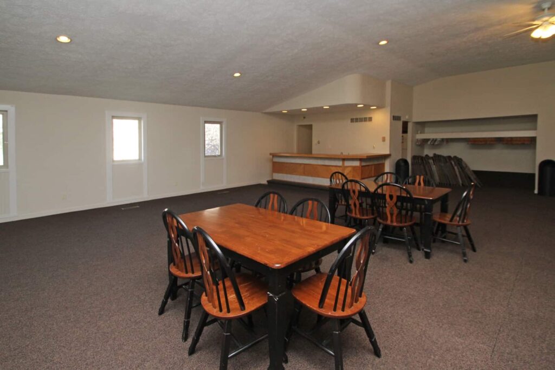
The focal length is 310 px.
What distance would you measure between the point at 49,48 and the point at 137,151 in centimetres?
309

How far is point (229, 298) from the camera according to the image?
6.18 feet

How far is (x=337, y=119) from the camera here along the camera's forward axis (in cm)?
980

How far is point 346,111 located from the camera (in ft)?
31.1

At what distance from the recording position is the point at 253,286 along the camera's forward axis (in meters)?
2.05

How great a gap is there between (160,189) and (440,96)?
8436 millimetres

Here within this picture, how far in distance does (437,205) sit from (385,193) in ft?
10.9

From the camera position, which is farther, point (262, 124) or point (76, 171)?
point (262, 124)

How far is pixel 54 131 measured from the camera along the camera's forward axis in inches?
227

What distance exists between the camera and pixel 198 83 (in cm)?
646

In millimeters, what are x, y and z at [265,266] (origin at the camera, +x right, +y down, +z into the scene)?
(-66, 464, 1744)

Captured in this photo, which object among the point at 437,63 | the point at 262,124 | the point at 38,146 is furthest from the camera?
the point at 262,124

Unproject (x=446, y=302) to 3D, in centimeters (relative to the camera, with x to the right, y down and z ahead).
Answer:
(143, 100, 261)

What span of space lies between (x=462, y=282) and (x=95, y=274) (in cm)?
368

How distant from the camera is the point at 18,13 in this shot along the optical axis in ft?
11.3

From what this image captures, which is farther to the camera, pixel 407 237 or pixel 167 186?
pixel 167 186

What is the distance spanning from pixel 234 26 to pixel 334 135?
6037 millimetres

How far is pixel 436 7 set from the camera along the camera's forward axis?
14.8 feet

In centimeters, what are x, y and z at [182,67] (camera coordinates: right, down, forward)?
(-174, -214, 561)

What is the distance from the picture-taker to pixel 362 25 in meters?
4.98

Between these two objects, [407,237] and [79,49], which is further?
[79,49]

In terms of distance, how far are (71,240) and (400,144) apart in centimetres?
846

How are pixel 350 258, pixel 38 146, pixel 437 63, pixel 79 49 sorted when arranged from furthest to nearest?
1. pixel 437 63
2. pixel 38 146
3. pixel 79 49
4. pixel 350 258
